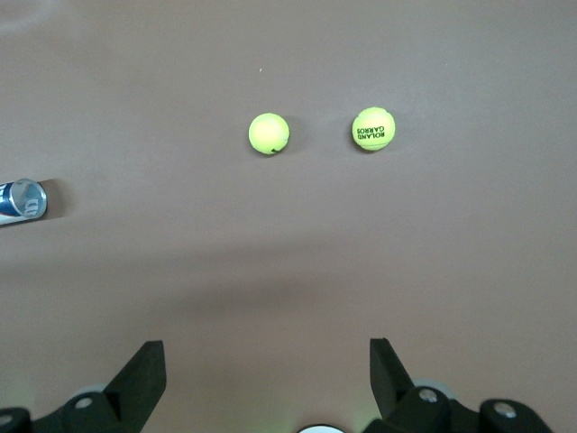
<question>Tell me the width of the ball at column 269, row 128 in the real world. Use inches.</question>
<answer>About 2.6in</answer>
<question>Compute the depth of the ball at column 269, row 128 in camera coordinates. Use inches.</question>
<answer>About 22.1in</answer>
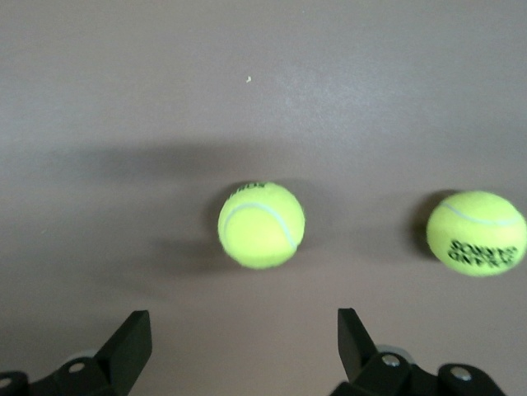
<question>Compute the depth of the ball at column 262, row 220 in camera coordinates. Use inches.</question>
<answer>About 8.9in</answer>
